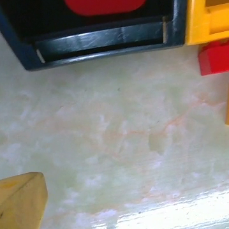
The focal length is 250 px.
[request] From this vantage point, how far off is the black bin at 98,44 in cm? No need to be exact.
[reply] 18cm
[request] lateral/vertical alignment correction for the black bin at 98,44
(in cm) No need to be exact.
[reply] Left 3cm, up 1cm
